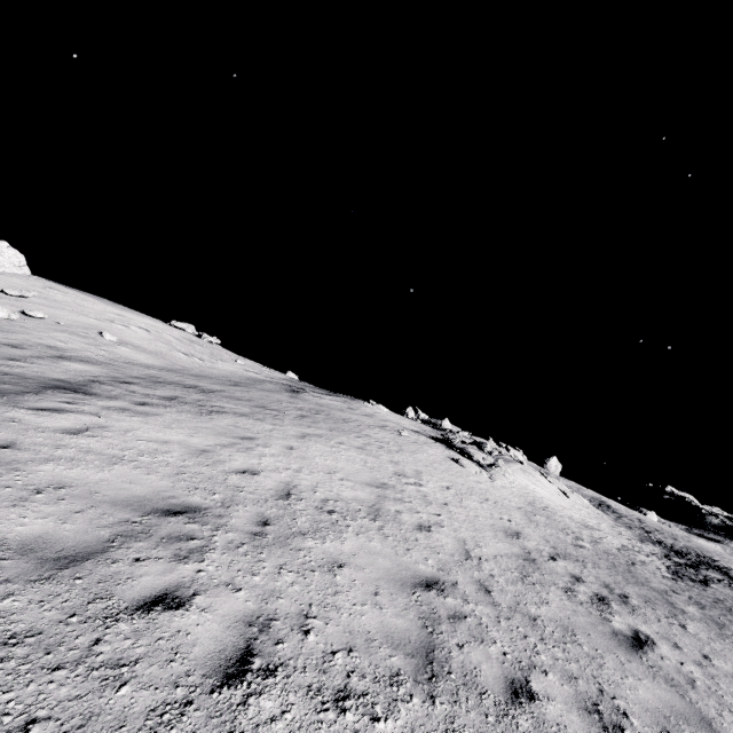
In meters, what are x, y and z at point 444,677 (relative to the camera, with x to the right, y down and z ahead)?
(0.88, 3.48, 4.10)

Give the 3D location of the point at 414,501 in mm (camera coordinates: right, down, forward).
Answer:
(1288, 3646, 9930)

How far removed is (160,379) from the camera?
13.2 meters

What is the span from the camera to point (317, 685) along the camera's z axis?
3.42m

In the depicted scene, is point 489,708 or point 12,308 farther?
point 12,308

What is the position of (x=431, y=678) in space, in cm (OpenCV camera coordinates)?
(71, 342, 402)

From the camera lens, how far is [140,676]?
295cm

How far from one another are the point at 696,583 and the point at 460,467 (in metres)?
9.19

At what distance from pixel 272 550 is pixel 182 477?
97.5 inches

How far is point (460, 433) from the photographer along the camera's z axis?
4775cm

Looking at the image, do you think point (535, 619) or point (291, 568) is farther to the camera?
point (535, 619)

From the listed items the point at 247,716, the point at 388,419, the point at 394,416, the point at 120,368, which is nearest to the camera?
the point at 247,716

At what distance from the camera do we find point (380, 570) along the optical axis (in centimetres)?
591

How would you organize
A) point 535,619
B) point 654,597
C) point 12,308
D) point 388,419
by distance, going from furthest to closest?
point 388,419 → point 12,308 → point 654,597 → point 535,619

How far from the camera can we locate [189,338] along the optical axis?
76.3 ft

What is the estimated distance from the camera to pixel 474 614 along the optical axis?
18.5 ft

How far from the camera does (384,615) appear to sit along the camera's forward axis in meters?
4.81

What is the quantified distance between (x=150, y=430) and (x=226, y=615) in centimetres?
559

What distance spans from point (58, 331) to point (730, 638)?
22.0 meters

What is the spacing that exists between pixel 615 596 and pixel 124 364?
1666 cm

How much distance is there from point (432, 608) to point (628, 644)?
399 centimetres

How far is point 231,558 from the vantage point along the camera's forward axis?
4863mm
